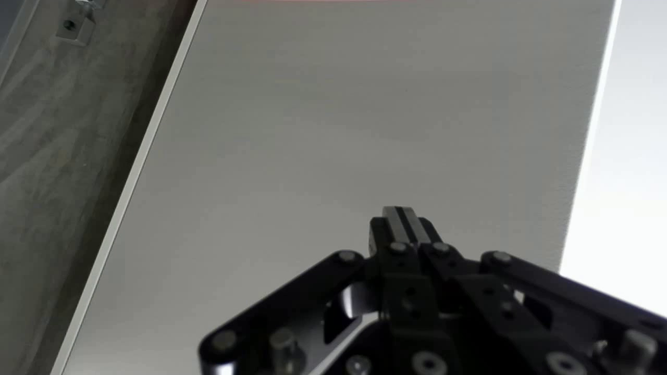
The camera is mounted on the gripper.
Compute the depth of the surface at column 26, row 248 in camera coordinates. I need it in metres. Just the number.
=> 1.006
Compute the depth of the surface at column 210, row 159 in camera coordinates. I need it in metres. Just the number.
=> 0.537
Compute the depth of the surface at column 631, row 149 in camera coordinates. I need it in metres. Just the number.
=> 0.445
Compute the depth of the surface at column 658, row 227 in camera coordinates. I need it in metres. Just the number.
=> 0.422
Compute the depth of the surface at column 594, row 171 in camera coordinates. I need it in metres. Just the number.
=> 0.452
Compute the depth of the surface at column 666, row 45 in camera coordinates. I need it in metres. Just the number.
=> 0.457
